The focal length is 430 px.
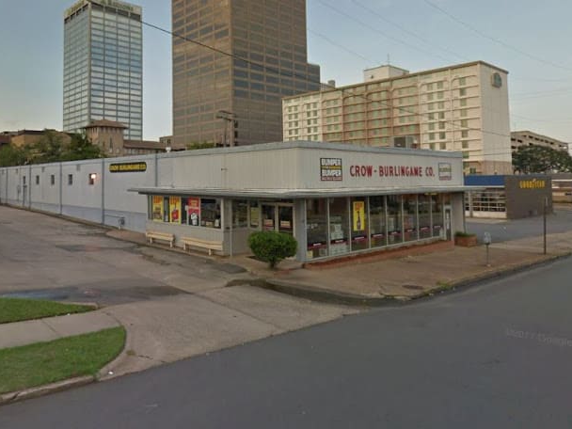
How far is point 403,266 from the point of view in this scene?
17653 millimetres

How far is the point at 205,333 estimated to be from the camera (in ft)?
28.3

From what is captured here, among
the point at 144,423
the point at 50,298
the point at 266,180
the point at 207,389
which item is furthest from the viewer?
the point at 266,180

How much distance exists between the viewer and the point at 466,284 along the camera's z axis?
14.8 meters

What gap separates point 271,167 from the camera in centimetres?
1709

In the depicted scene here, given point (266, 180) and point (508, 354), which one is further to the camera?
point (266, 180)

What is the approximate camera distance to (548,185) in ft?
177

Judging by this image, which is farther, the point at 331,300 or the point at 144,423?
the point at 331,300

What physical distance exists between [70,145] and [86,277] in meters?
51.2

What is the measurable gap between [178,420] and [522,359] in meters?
5.80

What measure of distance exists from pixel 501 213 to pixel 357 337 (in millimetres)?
46524

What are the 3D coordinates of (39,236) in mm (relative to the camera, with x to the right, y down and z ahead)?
(-14313, 1281, 23597)

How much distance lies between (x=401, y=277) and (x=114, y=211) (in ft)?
68.6

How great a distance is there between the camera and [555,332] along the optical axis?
30.3 ft

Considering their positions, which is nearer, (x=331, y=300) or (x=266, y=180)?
(x=331, y=300)

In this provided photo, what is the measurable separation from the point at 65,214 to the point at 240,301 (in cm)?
2931

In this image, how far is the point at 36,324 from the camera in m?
8.32

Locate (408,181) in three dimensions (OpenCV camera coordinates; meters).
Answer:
(6.19, -1.70, 22.25)

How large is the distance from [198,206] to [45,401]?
1465 cm

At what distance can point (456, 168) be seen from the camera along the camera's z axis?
26093mm

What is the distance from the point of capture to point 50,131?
59.9 meters

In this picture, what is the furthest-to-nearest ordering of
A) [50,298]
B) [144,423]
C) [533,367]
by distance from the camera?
[50,298] > [533,367] > [144,423]

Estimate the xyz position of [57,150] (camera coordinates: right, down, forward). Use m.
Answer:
(-32.76, -9.13, 58.67)
